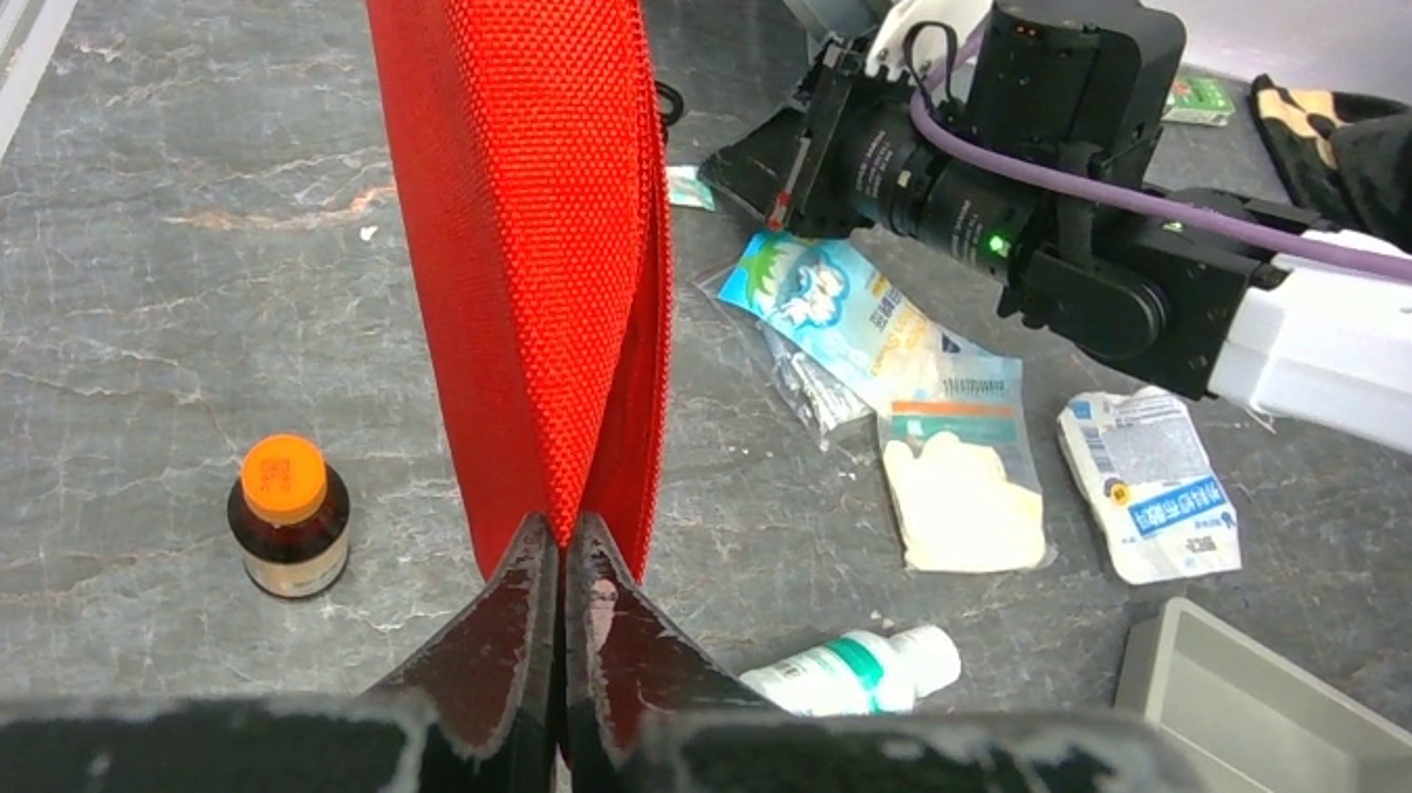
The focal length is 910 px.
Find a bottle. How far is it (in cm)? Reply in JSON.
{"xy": [287, 493], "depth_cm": 31.2}
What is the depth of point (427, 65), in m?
0.132
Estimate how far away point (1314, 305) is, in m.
0.310
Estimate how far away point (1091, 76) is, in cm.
34.2
